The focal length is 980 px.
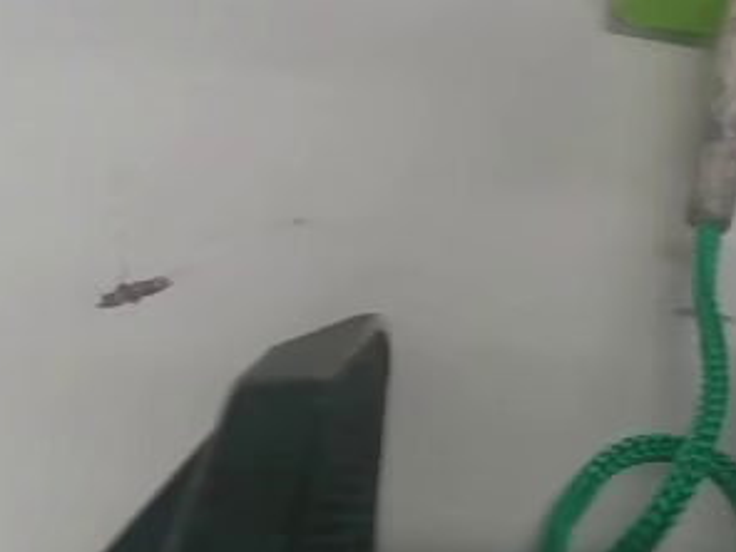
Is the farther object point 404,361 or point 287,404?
point 404,361

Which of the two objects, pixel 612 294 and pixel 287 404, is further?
pixel 612 294

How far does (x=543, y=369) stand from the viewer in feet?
0.336

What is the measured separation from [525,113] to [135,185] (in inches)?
1.91

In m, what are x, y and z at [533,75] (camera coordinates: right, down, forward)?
(0.021, -0.025, 0.123)

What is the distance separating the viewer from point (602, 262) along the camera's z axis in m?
0.108

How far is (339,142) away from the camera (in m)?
0.122

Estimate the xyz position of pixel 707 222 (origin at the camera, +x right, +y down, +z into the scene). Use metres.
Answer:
(0.037, -0.006, 0.103)

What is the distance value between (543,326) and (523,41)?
0.136 feet

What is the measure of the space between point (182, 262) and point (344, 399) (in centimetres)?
4.8

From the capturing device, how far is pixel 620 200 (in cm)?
11.2

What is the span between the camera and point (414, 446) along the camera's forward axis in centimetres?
10.1

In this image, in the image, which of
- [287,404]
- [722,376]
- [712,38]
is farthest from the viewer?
[712,38]

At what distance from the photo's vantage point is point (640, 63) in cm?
12.1

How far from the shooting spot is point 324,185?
12.0cm

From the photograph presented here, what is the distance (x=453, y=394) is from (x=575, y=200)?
28 millimetres

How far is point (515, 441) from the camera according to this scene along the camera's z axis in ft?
0.325

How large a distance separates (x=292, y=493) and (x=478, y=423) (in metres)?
0.039

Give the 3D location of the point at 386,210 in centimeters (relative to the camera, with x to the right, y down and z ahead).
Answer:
(0.2, -0.8, 11.6)

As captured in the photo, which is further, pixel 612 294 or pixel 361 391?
pixel 612 294

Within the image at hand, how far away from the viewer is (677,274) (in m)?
0.106

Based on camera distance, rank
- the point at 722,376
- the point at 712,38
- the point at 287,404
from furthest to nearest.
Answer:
the point at 712,38 > the point at 722,376 > the point at 287,404

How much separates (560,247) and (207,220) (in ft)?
0.137
